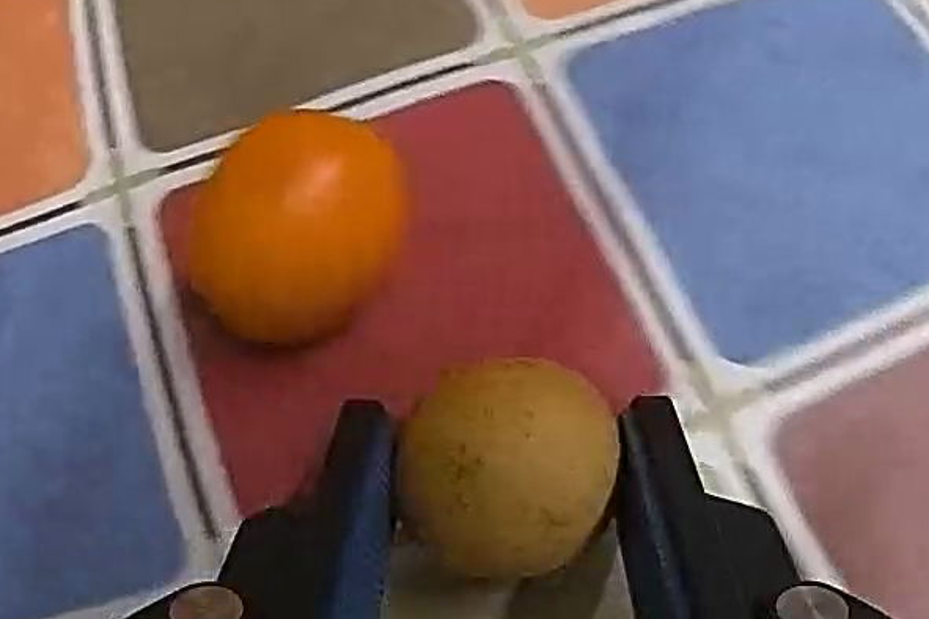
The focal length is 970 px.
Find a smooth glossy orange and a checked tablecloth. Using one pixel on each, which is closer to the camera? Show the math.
Smooth glossy orange: pixel (299, 227), depth: about 12.9 cm
Checked tablecloth: pixel (807, 93), depth: about 16.6 cm
Compare the depths: 12.9 < 16.6
Closer to the camera: smooth glossy orange
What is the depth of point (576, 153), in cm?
16.1
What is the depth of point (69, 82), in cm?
17.7
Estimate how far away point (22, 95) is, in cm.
17.6
